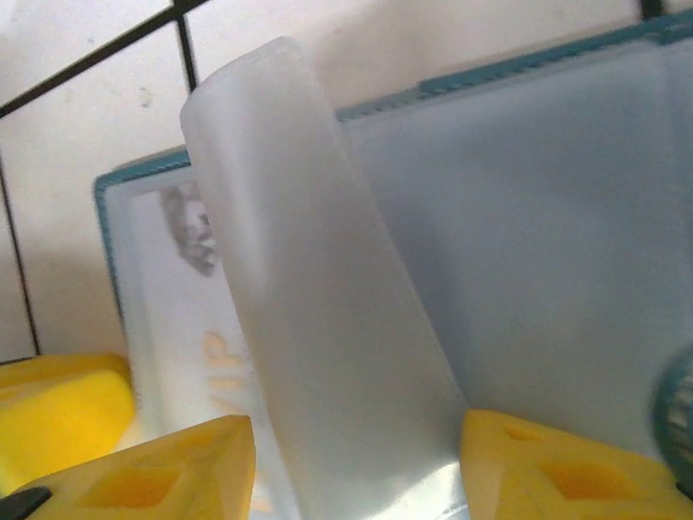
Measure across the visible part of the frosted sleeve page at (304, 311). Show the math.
Real span: about 3.9 cm
Edges: (243, 331), (410, 278)
Span in the image = sqrt((410 - 243)^2 + (331 - 278)^2) = 175 px
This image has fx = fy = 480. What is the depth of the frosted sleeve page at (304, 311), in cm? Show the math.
Distance = focal length * real span / span in the image = 480 * 3.9 / 175 = 10.7 cm
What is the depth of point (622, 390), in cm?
7.9
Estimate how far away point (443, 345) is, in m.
0.096
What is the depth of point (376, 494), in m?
0.097
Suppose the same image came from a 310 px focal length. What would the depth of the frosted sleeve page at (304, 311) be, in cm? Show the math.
Distance = focal length * real span / span in the image = 310 * 3.9 / 175 = 6.9 cm
